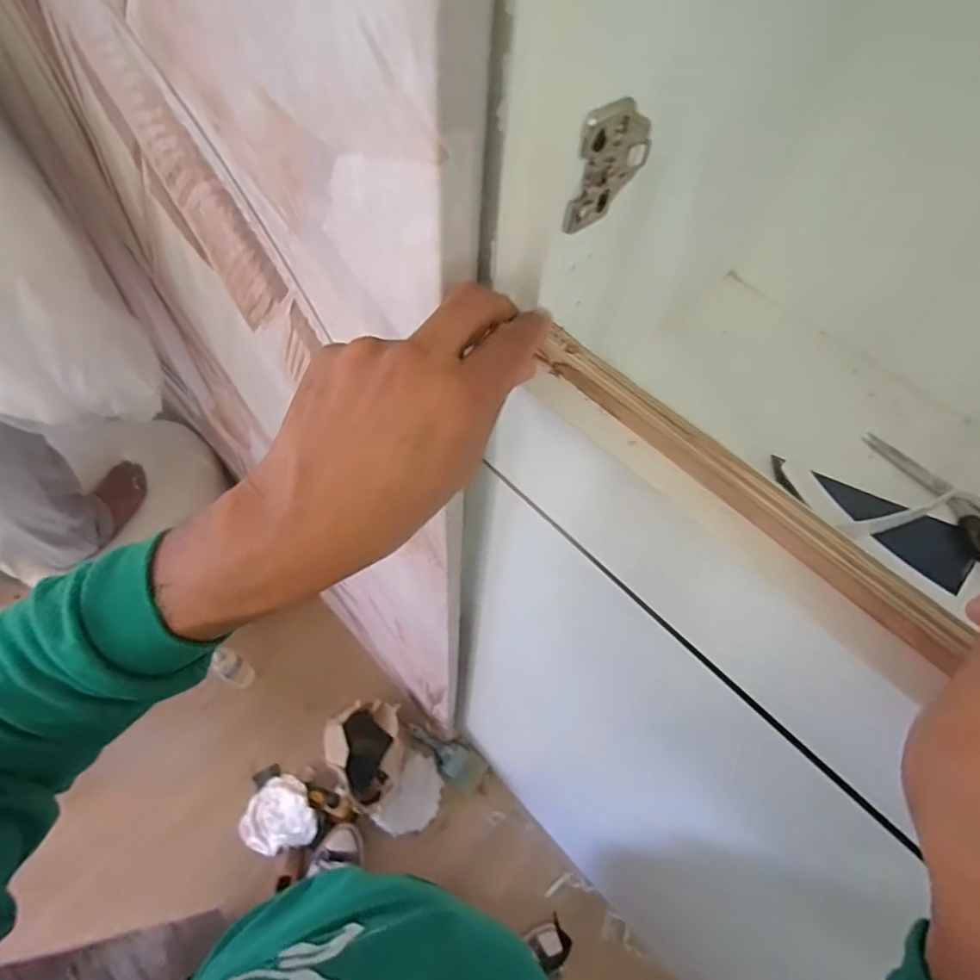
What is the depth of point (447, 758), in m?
1.405
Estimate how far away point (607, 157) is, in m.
0.259
